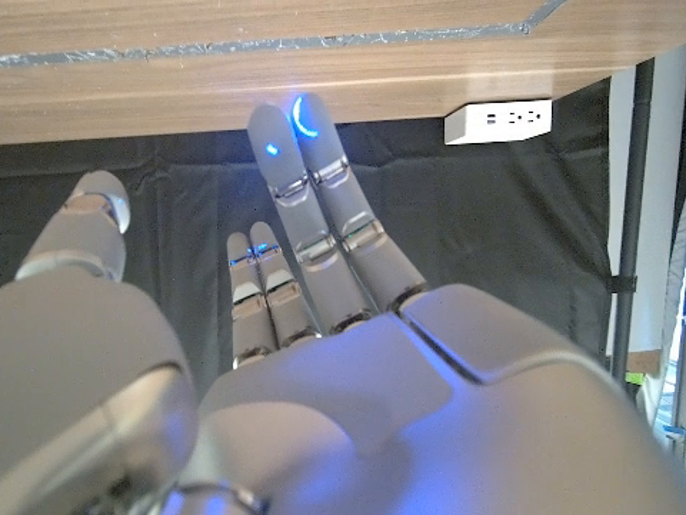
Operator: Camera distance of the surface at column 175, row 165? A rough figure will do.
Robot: roughly 52 cm
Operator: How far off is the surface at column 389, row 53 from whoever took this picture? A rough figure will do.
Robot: roughly 34 cm
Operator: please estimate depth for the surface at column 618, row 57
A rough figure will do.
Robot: roughly 43 cm
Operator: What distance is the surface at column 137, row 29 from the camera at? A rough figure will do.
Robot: roughly 24 cm
